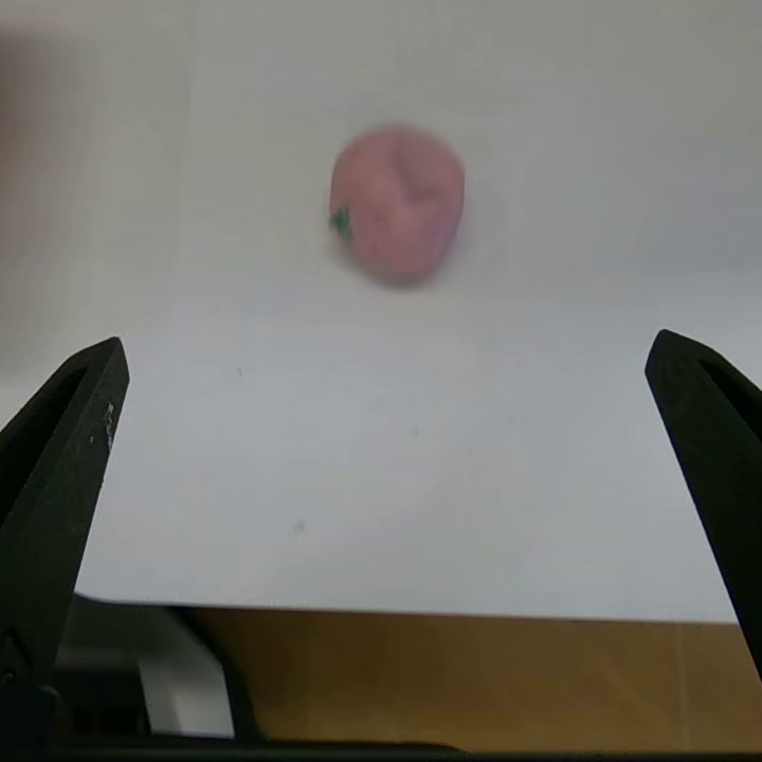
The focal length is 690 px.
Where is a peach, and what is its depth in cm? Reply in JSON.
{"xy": [396, 204], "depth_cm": 27.6}
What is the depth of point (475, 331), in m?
0.310
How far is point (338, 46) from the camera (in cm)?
34.8
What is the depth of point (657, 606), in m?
0.281
